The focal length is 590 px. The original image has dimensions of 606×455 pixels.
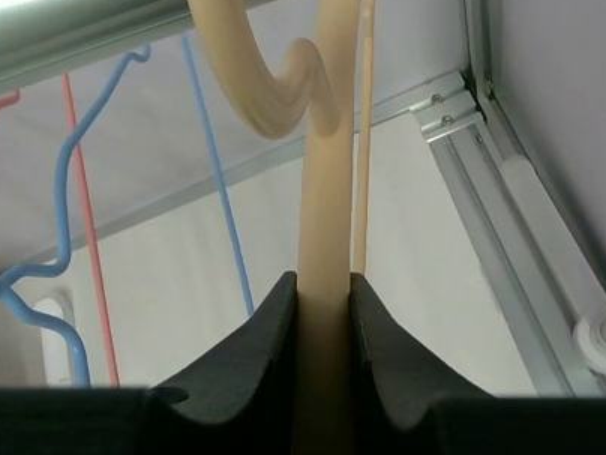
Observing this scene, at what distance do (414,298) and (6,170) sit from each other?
409mm

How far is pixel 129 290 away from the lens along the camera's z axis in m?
0.655

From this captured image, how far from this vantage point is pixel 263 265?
0.617m

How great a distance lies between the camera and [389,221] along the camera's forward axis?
59.0cm

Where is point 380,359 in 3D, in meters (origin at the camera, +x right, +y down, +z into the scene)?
(0.012, 0.020, 0.089)

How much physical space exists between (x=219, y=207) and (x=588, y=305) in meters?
0.386

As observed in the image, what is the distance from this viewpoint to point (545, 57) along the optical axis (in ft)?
1.562

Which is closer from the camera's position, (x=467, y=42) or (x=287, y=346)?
(x=287, y=346)

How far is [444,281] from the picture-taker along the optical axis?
0.553m

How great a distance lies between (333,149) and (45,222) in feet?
1.986

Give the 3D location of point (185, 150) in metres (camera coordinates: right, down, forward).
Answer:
(-0.124, -0.081, 0.627)

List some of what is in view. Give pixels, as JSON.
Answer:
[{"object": "beige hanger", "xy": [329, 144]}]

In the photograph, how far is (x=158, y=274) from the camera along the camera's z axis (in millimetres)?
652

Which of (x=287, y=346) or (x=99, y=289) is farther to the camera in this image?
(x=99, y=289)

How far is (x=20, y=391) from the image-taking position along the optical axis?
3.6 centimetres

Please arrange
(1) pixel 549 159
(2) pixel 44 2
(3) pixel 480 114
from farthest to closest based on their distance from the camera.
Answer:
(3) pixel 480 114 → (1) pixel 549 159 → (2) pixel 44 2

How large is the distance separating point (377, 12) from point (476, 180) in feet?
0.637

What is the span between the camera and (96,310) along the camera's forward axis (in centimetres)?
65.3
